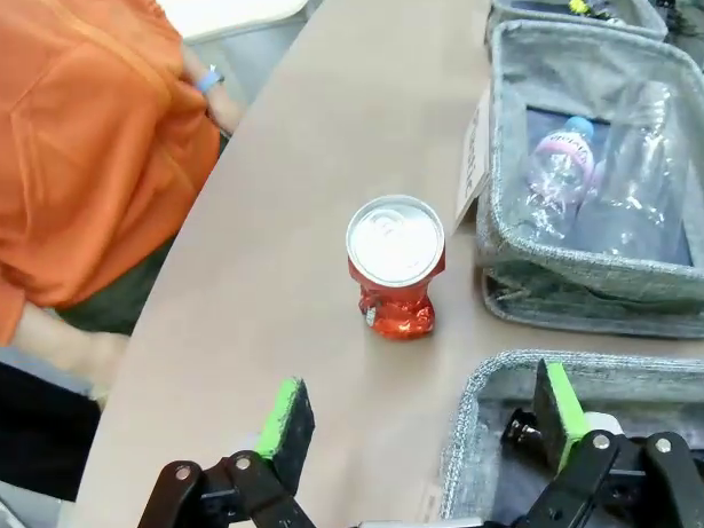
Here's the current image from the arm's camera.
Q: how far away is the point at [283, 368] from the camera in this shot
Report lengths in mm. Digits only.
A: 320
Q: Say the depth of the point at [393, 184]. Report lengths in mm. Digits only.
A: 396
Q: What's the depth to the point at [404, 129], in mm? Digits only.
A: 436
Q: Please report the distance between the lens and the point at [448, 495]. Report lengths in mm. Digits only.
A: 172
Q: the depth at the point at [669, 385], in mm? Digits only.
A: 176
Q: how far the point at [466, 282] from the point at [393, 184]
Report lengths in mm. Digits only.
A: 127
Q: Estimate the camera's range to the point at [435, 349]. Report lengths in mm. Digits only.
A: 301
